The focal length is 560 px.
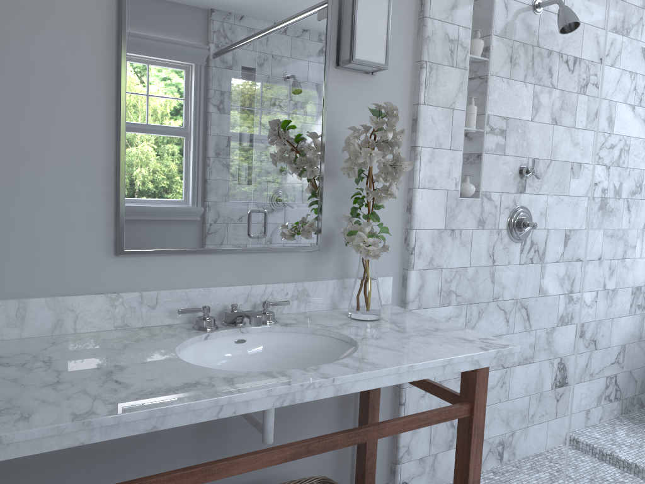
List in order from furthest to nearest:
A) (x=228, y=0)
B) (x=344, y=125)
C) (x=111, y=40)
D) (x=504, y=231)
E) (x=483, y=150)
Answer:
(x=483, y=150) → (x=504, y=231) → (x=344, y=125) → (x=228, y=0) → (x=111, y=40)

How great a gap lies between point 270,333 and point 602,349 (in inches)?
140

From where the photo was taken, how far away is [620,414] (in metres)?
4.33

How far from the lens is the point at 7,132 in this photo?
4.82 feet

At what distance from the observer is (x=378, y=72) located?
2.08m

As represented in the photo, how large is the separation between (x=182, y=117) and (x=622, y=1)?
5159mm

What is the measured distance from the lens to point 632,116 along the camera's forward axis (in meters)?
4.98

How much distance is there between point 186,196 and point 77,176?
0.31m

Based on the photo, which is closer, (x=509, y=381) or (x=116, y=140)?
(x=116, y=140)

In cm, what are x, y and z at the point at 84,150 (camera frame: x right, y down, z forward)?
(-67, -26, 157)

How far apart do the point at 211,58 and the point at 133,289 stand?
742 millimetres

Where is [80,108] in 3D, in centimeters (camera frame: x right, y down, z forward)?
(-67, -37, 156)

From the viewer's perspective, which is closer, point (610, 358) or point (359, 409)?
point (359, 409)

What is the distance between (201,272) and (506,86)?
4.30 metres

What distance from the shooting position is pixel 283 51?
1837mm

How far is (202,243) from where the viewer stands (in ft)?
5.78

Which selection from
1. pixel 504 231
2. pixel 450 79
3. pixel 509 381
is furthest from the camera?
pixel 450 79

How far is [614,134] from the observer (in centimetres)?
492

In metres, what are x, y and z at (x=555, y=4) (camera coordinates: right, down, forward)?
(2.21, -2.26, 5.31)

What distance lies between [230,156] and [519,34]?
14.7ft

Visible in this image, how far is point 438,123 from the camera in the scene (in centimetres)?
536

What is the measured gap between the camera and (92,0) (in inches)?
60.7

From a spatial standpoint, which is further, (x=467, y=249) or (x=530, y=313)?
(x=467, y=249)
